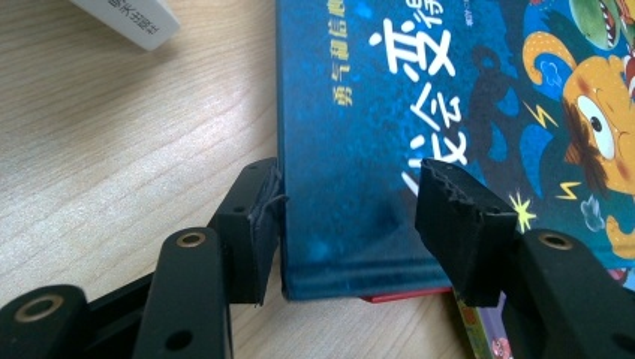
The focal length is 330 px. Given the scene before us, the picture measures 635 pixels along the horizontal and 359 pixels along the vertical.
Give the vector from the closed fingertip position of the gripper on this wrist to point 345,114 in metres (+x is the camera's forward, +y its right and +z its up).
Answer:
(0.001, 0.000, 0.029)

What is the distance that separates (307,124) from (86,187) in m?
0.075

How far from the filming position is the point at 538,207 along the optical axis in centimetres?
13.7

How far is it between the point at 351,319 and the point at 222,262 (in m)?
0.078

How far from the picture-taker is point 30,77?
0.350 ft

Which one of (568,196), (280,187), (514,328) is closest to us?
(514,328)

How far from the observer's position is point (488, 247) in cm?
6.9

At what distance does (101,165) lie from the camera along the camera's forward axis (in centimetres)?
10.8

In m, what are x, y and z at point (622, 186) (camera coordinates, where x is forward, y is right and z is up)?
(0.167, 0.159, -0.004)

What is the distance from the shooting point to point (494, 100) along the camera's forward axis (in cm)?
14.7

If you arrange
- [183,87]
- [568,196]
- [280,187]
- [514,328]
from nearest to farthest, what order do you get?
[514,328]
[280,187]
[183,87]
[568,196]

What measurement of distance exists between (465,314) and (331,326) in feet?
0.187

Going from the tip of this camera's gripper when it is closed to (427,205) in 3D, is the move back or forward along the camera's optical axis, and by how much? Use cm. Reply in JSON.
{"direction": "back", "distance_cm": 2.0}

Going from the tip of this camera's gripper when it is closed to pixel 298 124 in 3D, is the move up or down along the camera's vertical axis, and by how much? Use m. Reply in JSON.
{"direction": "up", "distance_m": 0.024}

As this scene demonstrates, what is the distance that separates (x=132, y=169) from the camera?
0.111 meters

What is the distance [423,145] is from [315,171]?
0.047 metres

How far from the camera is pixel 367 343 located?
0.125 meters

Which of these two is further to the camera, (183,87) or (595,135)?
(595,135)

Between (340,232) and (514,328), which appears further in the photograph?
(340,232)

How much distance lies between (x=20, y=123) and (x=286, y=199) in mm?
89

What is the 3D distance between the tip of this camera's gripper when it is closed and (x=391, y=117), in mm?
35

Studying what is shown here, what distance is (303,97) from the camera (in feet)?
0.359

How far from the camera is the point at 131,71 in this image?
4.67 inches

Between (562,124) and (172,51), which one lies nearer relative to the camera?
(172,51)

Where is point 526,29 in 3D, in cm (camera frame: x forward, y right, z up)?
(17.0, 11.1, 7.9)

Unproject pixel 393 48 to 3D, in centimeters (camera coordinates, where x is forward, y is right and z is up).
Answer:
(13.2, 3.2, 5.3)

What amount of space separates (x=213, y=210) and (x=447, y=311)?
109 mm
